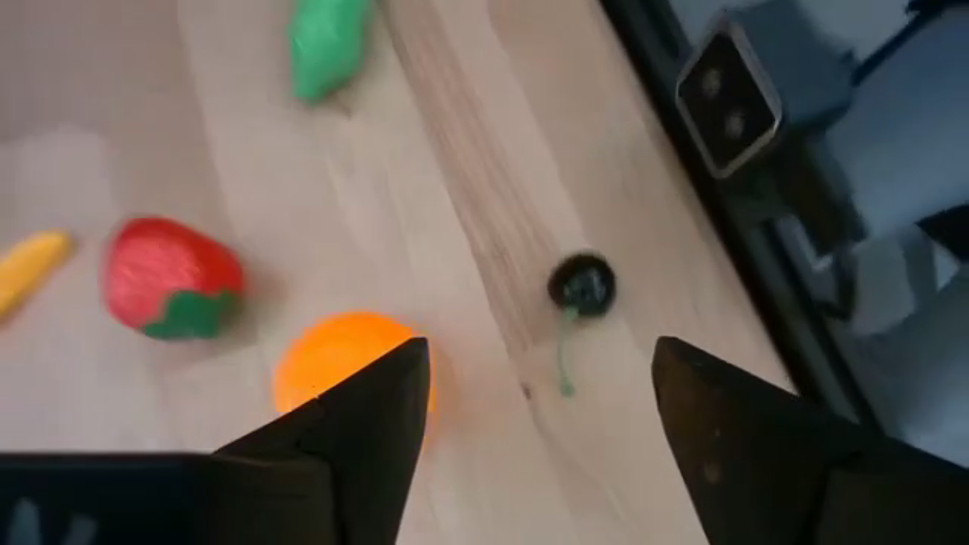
Given the gripper's current pointing direction, how far ahead of the fingertips is the dark cherry near (583, 283)? In inches, please. Leave out the unit.
2.8
By how much, and which way, is the dark cherry near (583, 283) off to the side of the gripper? In inches, please.
right by 0.9
